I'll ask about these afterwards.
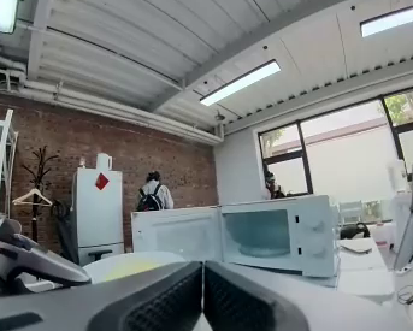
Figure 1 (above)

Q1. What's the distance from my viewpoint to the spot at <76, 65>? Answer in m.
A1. 1.81 metres.

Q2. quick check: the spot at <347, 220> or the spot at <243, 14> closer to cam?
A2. The spot at <243, 14>.

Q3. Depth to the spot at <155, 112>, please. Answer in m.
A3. 2.88 metres.

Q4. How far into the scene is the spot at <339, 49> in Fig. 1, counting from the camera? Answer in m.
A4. 1.84 metres.

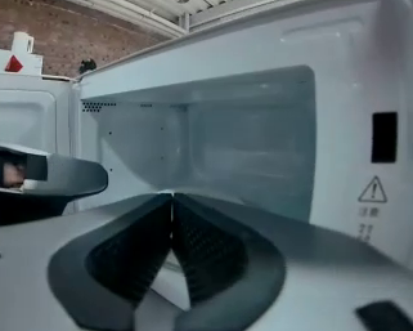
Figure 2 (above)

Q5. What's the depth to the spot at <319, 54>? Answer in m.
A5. 0.07 metres.

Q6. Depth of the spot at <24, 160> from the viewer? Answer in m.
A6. 0.09 metres.

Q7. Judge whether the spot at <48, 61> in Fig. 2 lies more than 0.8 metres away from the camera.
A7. Yes.

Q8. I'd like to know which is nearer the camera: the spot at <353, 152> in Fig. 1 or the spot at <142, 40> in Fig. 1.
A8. The spot at <142, 40> in Fig. 1.

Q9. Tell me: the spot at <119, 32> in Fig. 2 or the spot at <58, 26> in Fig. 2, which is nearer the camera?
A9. The spot at <58, 26> in Fig. 2.

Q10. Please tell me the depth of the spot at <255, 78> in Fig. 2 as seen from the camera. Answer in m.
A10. 0.10 metres.

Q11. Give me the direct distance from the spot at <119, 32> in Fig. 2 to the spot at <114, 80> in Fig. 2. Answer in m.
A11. 2.90 metres.

